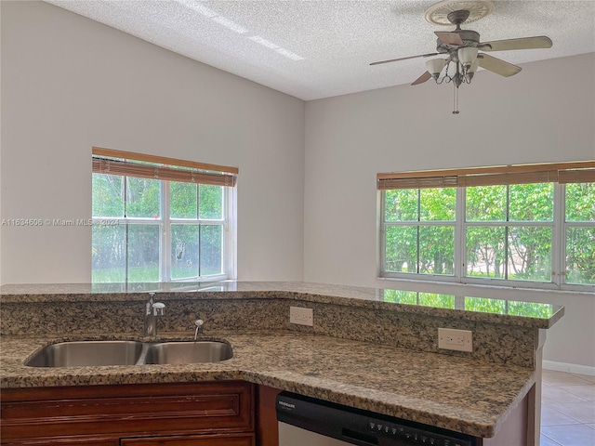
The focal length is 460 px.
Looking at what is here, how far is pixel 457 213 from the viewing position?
4.84 m

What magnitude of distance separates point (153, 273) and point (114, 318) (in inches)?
85.2

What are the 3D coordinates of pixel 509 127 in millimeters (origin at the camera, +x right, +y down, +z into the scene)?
(2055, -922, 4449)

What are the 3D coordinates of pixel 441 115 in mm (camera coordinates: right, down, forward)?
(1506, -1126, 4820)

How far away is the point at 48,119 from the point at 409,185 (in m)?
3.52

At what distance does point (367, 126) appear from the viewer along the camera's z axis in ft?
17.4

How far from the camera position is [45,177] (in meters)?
3.30

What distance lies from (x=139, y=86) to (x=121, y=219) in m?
1.14

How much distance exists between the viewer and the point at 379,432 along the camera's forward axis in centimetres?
125

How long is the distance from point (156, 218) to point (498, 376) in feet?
11.1

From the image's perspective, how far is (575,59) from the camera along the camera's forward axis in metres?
4.13

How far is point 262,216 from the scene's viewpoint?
5.21m

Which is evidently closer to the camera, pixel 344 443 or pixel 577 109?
pixel 344 443

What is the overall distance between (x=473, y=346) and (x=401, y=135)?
12.2 ft

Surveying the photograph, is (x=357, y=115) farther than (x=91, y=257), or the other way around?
(x=357, y=115)

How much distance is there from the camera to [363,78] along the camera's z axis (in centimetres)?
482

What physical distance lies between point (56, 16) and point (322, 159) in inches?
126

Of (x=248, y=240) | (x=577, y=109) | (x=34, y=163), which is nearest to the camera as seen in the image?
(x=34, y=163)

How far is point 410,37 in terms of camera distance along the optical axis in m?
3.71

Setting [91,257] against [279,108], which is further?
[279,108]

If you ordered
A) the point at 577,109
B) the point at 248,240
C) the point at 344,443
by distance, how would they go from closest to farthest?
the point at 344,443 < the point at 577,109 < the point at 248,240

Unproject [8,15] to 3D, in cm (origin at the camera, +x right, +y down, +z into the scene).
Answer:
(-194, -140, 309)

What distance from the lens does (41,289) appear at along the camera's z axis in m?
2.15
